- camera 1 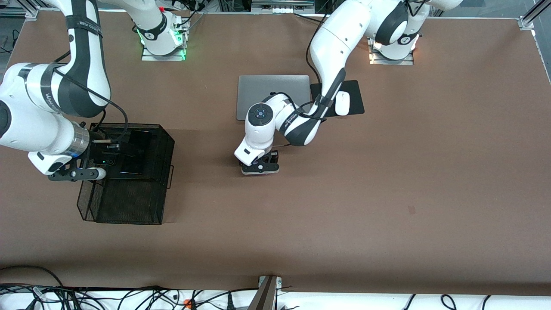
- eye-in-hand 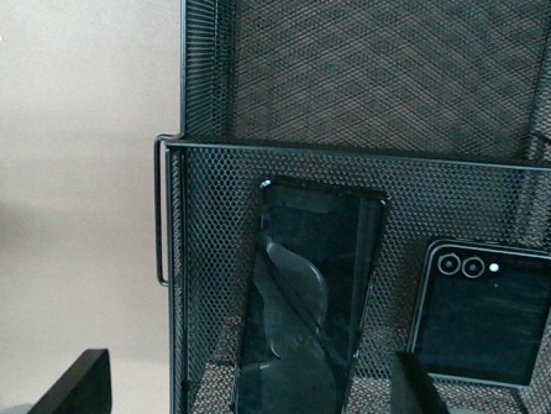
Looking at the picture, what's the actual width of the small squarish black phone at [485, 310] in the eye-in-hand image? 7.1 cm wide.
